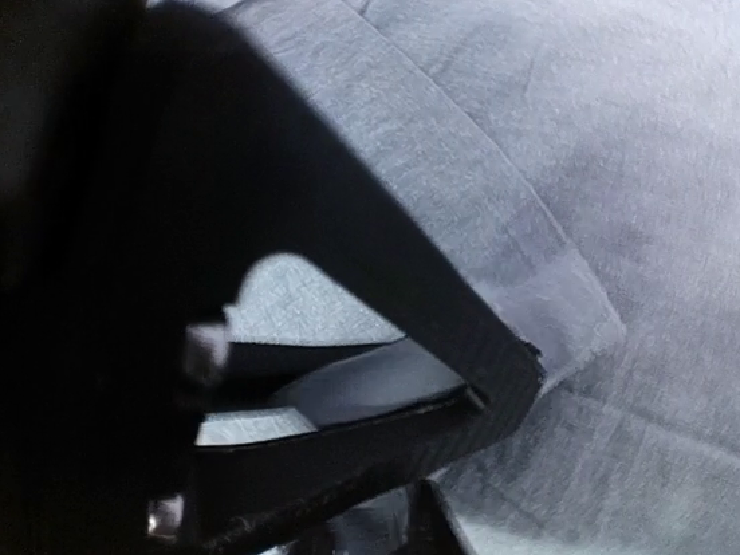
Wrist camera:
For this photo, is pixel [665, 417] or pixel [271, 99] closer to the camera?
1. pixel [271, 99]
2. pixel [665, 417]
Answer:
1. pixel [271, 99]
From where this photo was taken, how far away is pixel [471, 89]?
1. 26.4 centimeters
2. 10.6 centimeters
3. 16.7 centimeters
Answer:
3. 16.7 centimeters
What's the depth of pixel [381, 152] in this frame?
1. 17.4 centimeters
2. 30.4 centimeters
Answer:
1. 17.4 centimeters
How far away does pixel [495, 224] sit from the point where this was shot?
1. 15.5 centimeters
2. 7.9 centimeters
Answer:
1. 15.5 centimeters
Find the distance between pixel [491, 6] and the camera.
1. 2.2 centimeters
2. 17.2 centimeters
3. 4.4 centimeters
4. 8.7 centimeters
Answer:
2. 17.2 centimeters
